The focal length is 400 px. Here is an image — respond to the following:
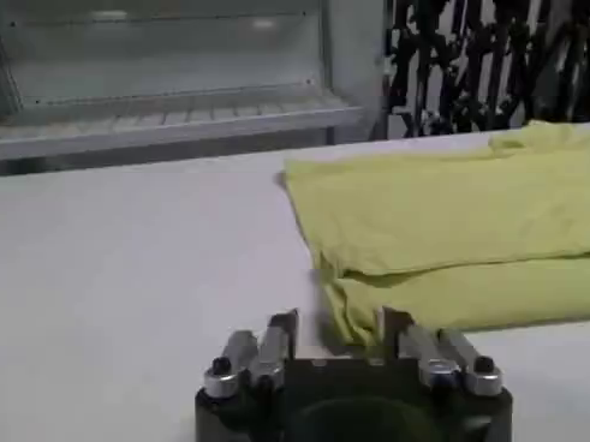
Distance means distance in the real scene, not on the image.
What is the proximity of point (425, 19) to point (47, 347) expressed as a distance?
1154mm

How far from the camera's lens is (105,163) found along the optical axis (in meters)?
1.27

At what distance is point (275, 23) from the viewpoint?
120.3cm

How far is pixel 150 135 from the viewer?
915mm

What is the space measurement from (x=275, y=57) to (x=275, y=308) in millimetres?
1149

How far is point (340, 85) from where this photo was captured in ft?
3.79

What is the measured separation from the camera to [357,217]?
344mm

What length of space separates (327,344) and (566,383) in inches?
4.68

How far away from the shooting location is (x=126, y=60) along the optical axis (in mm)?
1177

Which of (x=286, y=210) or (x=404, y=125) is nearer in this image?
(x=286, y=210)

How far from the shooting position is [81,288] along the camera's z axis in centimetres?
27.8

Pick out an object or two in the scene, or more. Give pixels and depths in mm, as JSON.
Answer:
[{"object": "shirt", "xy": [495, 216], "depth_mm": 331}]

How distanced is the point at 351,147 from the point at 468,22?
69.8 cm

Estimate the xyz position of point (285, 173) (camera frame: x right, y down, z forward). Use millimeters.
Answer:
(-10, -53, 449)

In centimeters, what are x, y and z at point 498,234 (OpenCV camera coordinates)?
(16.1, 1.1, 30.5)

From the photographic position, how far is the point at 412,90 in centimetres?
113.1

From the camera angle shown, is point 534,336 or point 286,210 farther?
point 286,210

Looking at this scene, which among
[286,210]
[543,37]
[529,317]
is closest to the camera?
[529,317]
